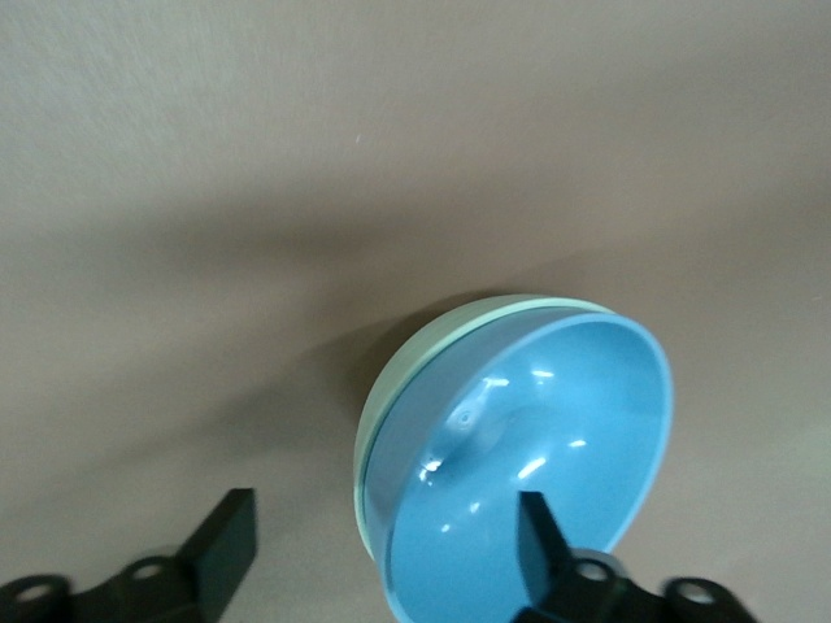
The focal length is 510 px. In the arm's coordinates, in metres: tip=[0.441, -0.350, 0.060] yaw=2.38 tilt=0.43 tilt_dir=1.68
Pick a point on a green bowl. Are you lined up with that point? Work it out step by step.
Green bowl: at (386, 387)
Where the gripper would land: (387, 507)
Offset right in the image: about 0.013 m
Offset up in the image: about 0.022 m
Image right, in the arm's axes = (cos(yaw), sin(yaw)) = (cos(2.38), sin(2.38)) = (-0.724, 0.690)
Image up, in the arm's axes = (-sin(yaw), cos(yaw)) = (-0.690, -0.724)
Move = offset right * image right + offset up * image up = 0.013 * (-0.724, 0.690) + 0.022 * (-0.690, -0.724) = (-0.025, -0.007) m
Target = tip + move = (0.441, -0.350) + (-0.025, -0.007) = (0.416, -0.357) m
Distance to move = sqrt((-0.025)^2 + (-0.007)^2) = 0.026 m
Lined up (within 0.02 m)? 0.026 >= 0.02, so no
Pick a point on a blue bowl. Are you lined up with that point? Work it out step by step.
Blue bowl: at (545, 453)
Where the gripper would land: (387, 507)
Offset right in the image: about 0.088 m
Offset up in the image: about -0.028 m (measured in the arm's xy plane; from this camera angle, the point appears above the landing spot)
Image right, in the arm's axes = (cos(yaw), sin(yaw)) = (cos(2.38), sin(2.38)) = (-0.724, 0.690)
Image up, in the arm's axes = (-sin(yaw), cos(yaw)) = (-0.690, -0.724)
Move = offset right * image right + offset up * image up = 0.088 * (-0.724, 0.690) + (-0.028) * (-0.690, -0.724) = (-0.044, 0.081) m
Target = tip + move = (0.441, -0.350) + (-0.044, 0.081) = (0.397, -0.269) m
Distance to move = sqrt((-0.044)^2 + 0.081^2) = 0.092 m
Lined up (within 0.02 m)? 0.092 >= 0.02, so no
